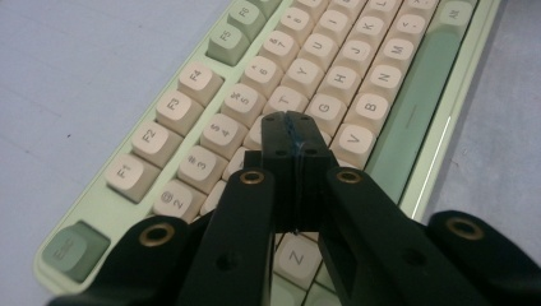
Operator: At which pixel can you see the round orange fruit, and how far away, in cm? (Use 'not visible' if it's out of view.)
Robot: not visible
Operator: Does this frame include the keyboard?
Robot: yes
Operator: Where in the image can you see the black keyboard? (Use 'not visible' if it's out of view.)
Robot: not visible
